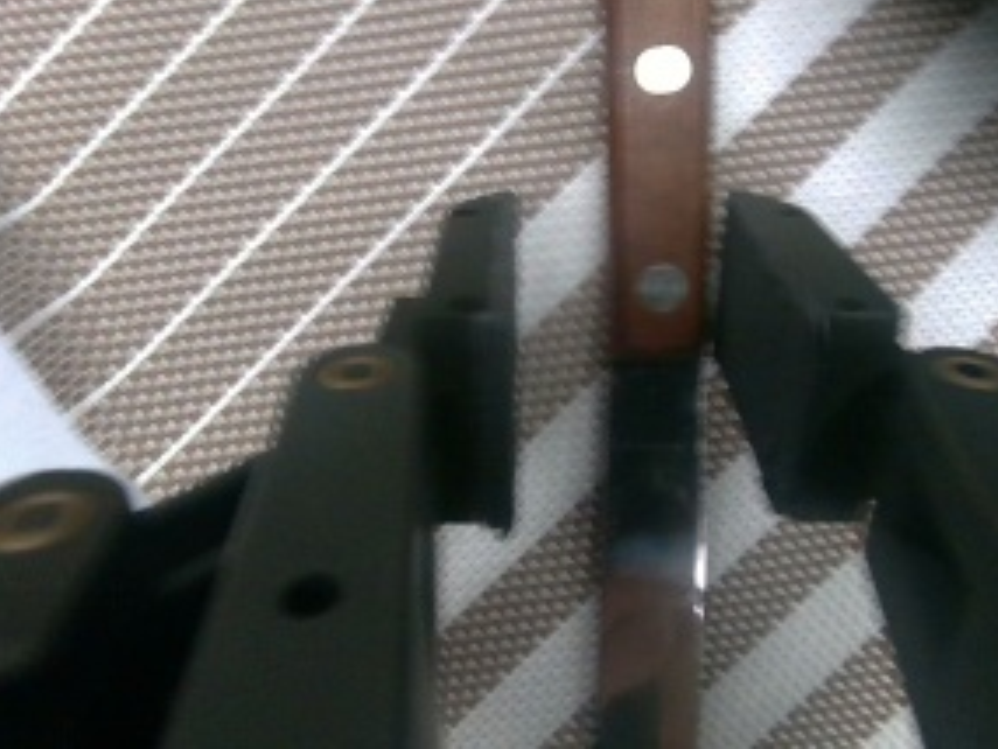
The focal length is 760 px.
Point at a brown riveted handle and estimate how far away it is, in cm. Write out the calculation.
Position in the image: (656, 246)
Opposite edges: (611, 134), (705, 134)
Apparent size = 705 - 611 = 94 px
True size ≈ 1.2 cm
Distance from the camera = focal length × true size / apparent size = 760 × 1.2 / 94 = 9.7 cm
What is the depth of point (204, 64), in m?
0.10
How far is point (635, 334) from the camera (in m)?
0.10
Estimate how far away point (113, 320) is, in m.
0.11
